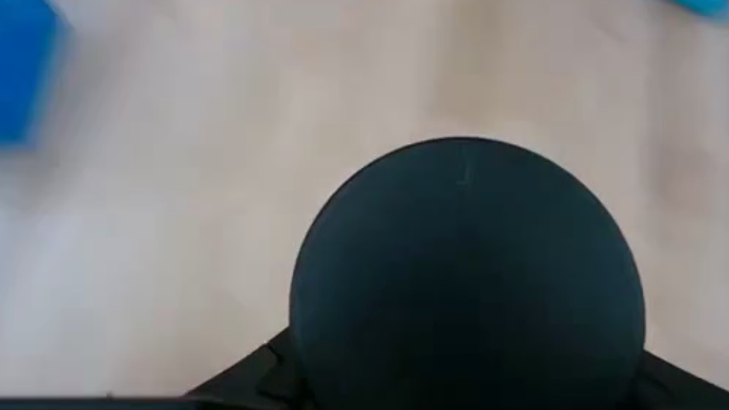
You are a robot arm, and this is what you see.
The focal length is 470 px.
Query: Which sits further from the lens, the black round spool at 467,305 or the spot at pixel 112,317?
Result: The spot at pixel 112,317.
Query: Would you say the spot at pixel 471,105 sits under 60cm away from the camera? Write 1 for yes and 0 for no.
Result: 1
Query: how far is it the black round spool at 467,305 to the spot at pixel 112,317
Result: 28.5cm.
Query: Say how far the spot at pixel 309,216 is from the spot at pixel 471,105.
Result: 12.5cm.
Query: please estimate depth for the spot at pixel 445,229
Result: 6.5cm.
